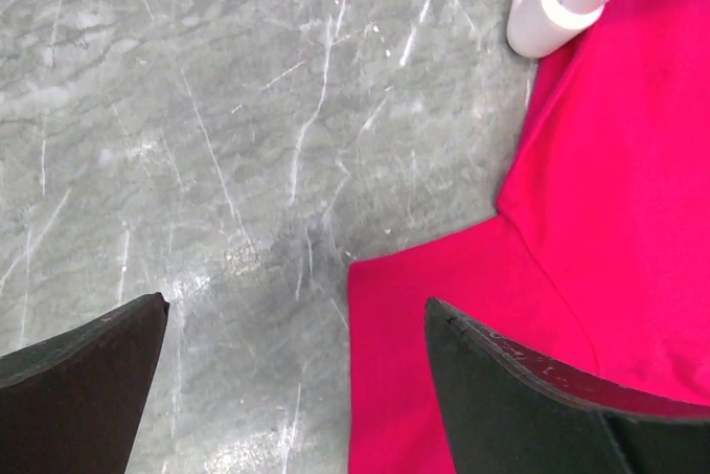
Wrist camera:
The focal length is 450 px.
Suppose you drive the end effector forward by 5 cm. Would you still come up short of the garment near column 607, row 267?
Yes
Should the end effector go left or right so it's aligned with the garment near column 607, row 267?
Right
